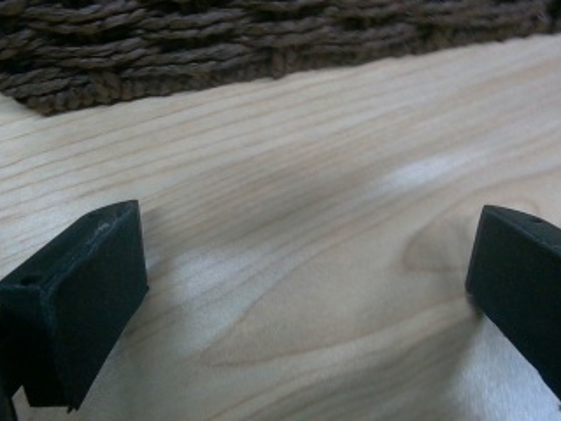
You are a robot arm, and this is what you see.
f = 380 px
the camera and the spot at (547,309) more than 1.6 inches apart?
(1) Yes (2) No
1
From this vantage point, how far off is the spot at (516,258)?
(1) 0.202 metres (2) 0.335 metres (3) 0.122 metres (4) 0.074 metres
4
